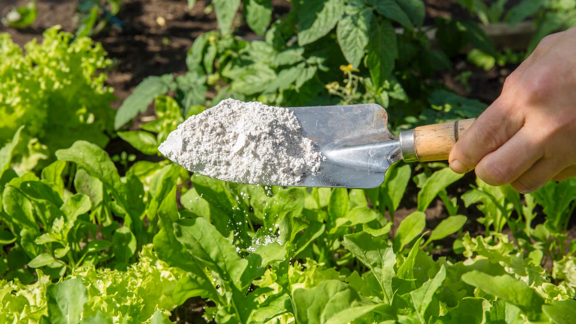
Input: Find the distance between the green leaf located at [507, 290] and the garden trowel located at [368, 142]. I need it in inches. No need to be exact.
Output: 7
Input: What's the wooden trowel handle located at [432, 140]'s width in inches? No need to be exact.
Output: 1
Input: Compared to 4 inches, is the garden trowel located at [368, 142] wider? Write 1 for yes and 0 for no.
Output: 0
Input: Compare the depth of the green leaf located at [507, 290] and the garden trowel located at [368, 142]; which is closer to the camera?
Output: green leaf
